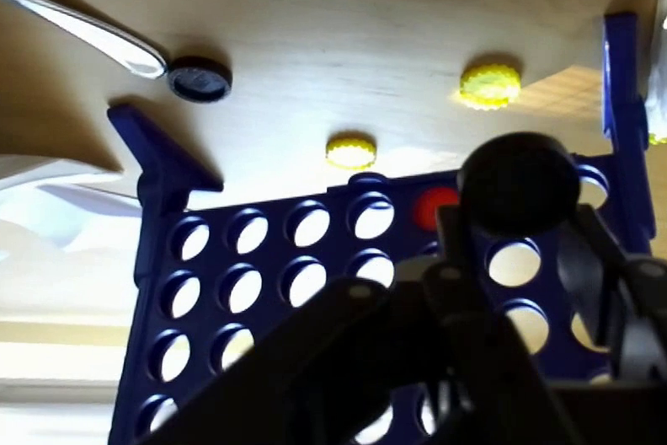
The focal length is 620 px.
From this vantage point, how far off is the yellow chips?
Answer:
About 0.320 m
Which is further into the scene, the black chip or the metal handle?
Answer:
The metal handle
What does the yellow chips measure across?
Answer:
About 0.032 m
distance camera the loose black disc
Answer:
About 0.311 m
